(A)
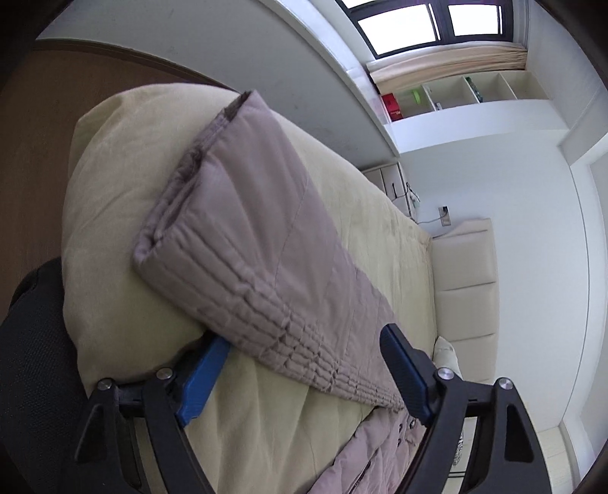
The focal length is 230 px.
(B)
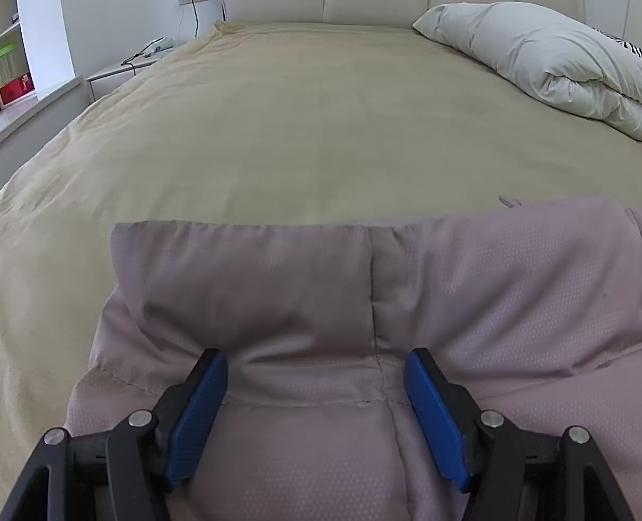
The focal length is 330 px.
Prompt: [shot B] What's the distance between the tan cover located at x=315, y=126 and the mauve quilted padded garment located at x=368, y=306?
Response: 0.9 feet

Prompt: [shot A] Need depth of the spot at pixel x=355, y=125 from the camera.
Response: 4.0 feet

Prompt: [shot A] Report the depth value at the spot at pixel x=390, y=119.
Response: 5.6 feet

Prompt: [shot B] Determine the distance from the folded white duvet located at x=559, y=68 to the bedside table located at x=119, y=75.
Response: 5.0 feet

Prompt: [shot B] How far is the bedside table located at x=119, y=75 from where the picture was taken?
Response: 3.4 feet

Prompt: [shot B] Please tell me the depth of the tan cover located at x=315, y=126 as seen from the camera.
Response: 1.1 feet

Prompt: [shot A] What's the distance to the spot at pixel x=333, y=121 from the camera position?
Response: 3.8 feet

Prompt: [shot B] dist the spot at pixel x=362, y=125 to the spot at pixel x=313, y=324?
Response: 0.9 feet

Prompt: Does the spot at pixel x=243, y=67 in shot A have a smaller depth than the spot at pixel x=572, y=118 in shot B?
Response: no

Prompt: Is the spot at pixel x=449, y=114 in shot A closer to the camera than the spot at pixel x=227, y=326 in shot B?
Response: no

